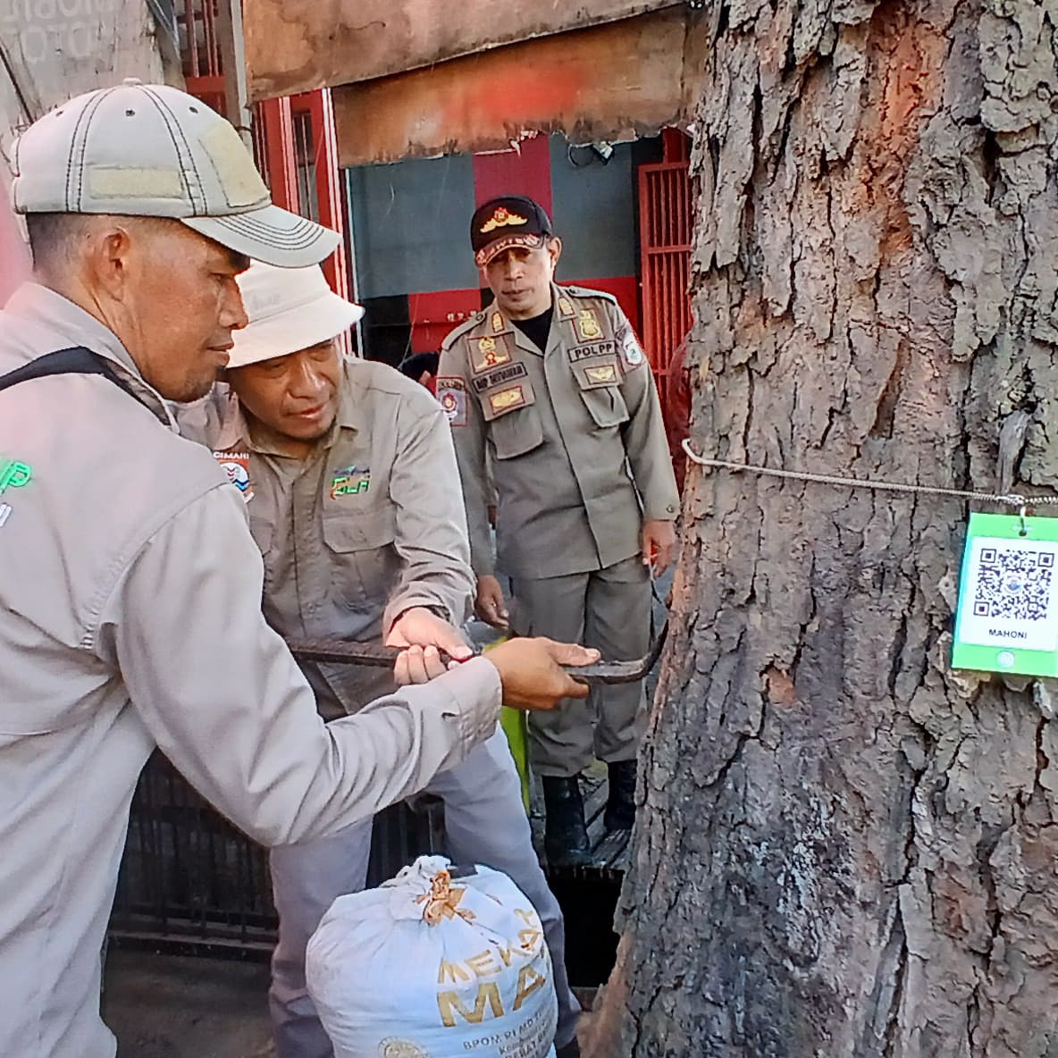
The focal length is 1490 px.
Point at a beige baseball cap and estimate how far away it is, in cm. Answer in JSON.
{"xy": [159, 172], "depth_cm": 131.5}
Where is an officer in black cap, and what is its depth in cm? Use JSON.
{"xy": [559, 493], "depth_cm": 322.3}
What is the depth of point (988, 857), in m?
1.149
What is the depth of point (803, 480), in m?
1.222
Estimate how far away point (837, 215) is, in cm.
118.7
